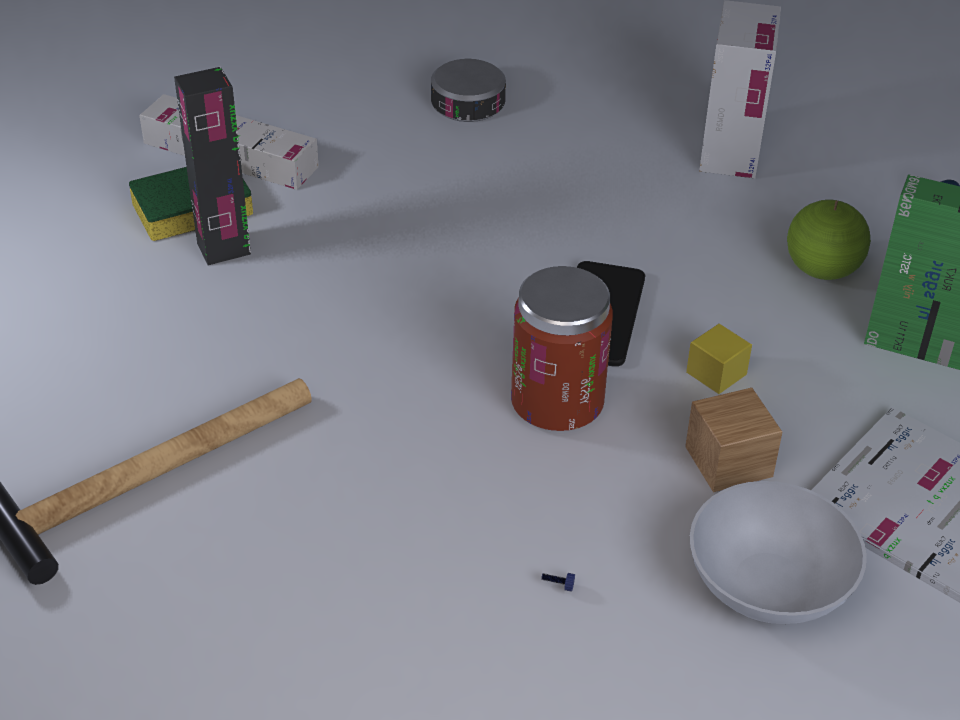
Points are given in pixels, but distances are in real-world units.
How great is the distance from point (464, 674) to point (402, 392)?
318mm

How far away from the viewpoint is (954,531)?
1.296m

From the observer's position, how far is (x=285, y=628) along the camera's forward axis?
1223 mm

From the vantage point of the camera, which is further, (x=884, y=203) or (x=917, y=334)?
(x=884, y=203)

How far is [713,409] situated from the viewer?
4.363ft

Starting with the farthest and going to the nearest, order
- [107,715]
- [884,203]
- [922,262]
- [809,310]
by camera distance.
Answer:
[884,203] → [809,310] → [922,262] → [107,715]

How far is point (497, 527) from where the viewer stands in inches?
51.35

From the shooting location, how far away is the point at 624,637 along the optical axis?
1222 millimetres

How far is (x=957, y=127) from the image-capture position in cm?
175.4

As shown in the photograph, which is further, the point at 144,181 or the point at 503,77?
the point at 503,77

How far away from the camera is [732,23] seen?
1.607 m

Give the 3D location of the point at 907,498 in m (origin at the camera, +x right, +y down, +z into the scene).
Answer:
(0.365, 0.118, 1.323)

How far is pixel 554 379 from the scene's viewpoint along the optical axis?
1339mm

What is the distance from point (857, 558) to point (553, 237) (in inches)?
20.10

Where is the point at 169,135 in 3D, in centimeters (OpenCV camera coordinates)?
(-33.7, -24.4, 168.1)

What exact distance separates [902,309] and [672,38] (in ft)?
1.930

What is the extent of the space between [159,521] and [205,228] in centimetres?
34.4
